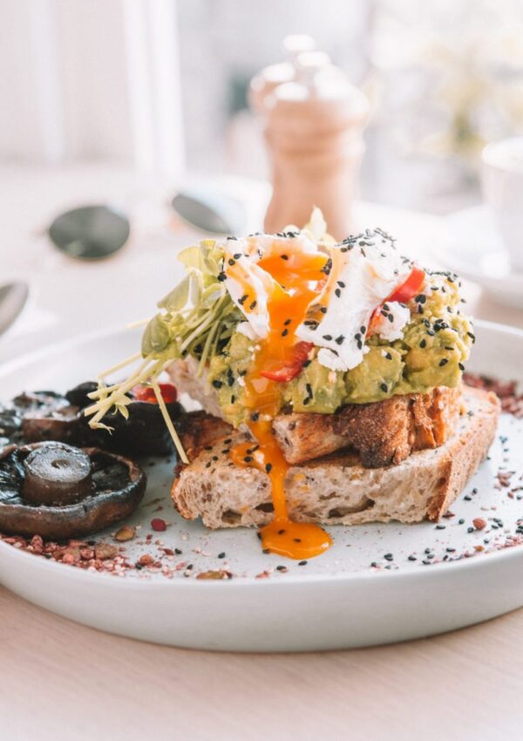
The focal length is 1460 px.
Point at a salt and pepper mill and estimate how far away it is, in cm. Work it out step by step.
Location: (311, 139)
Edge pixels: (302, 38), (336, 237)
Apparent size = sqrt((336 - 302)^2 + (237 - 38)^2) = 202 px
Physical size: about 11.1 cm
Depth = focal length * physical size / apparent size = 1460 * 11.1 / 202 = 80.2 cm
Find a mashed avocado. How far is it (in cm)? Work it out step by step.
Location: (379, 364)
Edge pixels: (220, 398), (471, 333)
Apparent size = sqrt((471 - 220)^2 + (398 - 333)^2) = 259 px
Physical size: about 9.9 cm
Depth = focal length * physical size / apparent size = 1460 * 9.9 / 259 = 55.8 cm
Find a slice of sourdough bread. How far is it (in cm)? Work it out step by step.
Location: (341, 481)
Edge pixels: (176, 502), (485, 455)
Apparent size = sqrt((485 - 176)^2 + (502 - 455)^2) = 313 px
Physical size: about 12.1 cm
Depth = focal length * physical size / apparent size = 1460 * 12.1 / 313 = 56.4 cm
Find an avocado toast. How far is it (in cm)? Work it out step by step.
Location: (313, 385)
Edge pixels: (146, 336), (491, 438)
Apparent size = sqrt((491 - 146)^2 + (438 - 336)^2) = 360 px
Physical size: about 13.9 cm
Depth = focal length * physical size / apparent size = 1460 * 13.9 / 360 = 56.4 cm
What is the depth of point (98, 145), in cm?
116.4
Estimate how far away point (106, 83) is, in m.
1.128
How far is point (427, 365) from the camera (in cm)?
56.1
